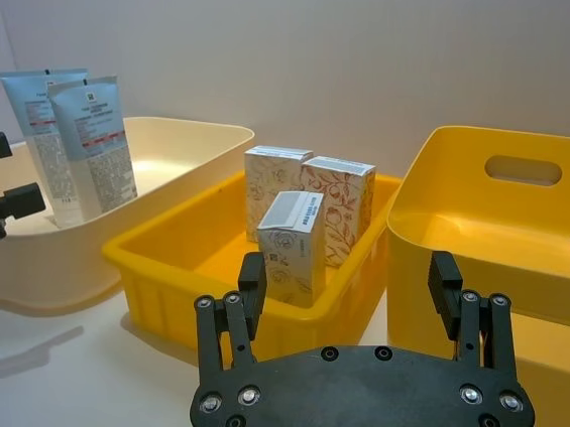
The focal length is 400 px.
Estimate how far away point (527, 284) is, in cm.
19.4
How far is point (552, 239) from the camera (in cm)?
45.3
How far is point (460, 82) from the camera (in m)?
0.450
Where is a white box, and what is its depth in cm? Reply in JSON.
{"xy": [290, 230], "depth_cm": 25.0}
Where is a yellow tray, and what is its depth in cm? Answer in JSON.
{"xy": [539, 215], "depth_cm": 46.1}
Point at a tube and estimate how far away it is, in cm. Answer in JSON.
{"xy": [25, 87], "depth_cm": 39.8}
